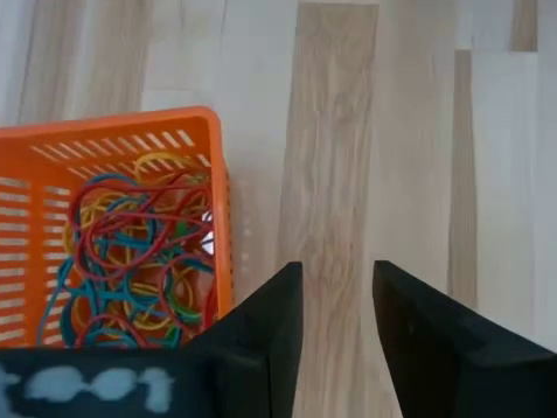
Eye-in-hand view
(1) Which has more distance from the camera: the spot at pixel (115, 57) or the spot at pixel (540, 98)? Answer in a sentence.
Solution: It's the spot at pixel (115, 57).
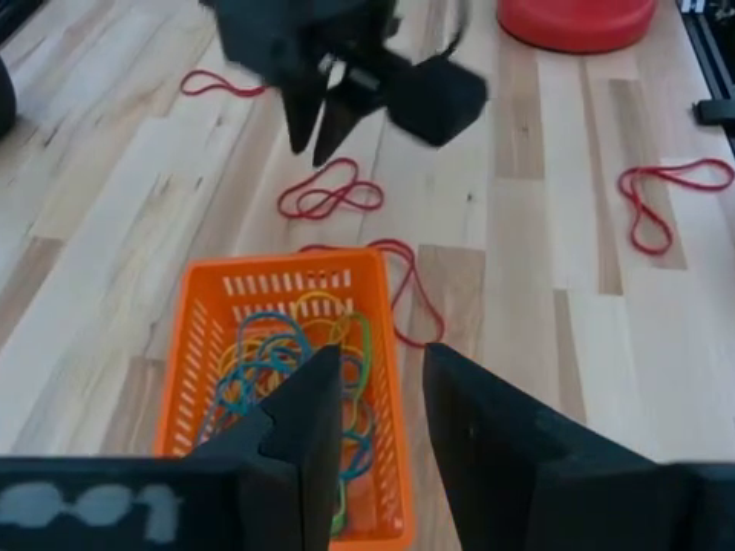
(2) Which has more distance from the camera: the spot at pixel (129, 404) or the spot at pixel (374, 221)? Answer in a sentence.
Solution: It's the spot at pixel (374, 221).
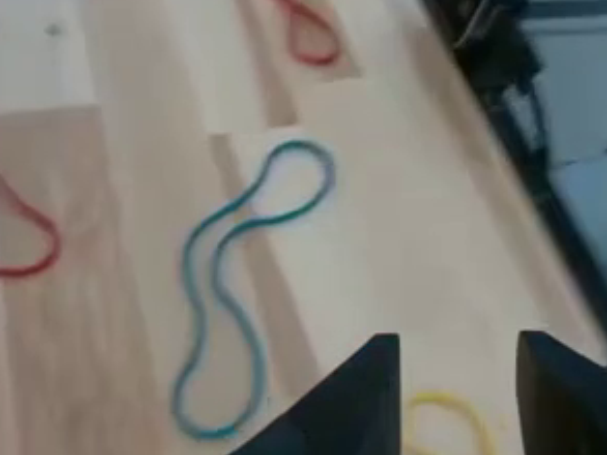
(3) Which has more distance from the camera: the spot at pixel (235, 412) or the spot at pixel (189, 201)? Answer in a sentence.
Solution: It's the spot at pixel (189, 201).
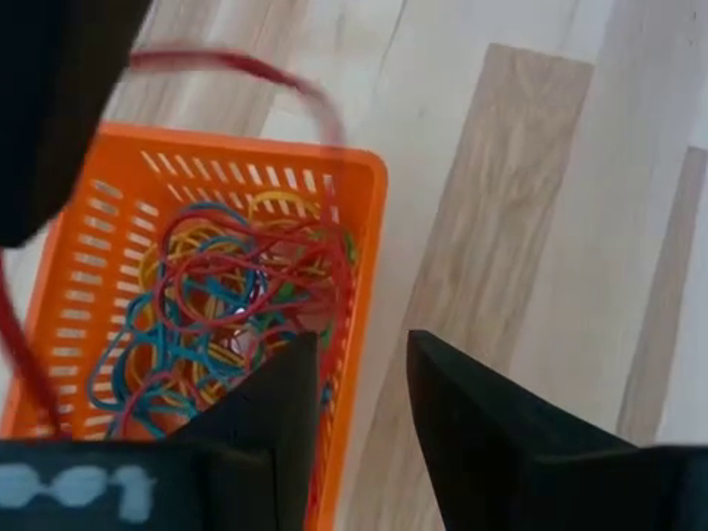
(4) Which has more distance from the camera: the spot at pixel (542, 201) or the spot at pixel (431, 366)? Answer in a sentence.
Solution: It's the spot at pixel (542, 201).
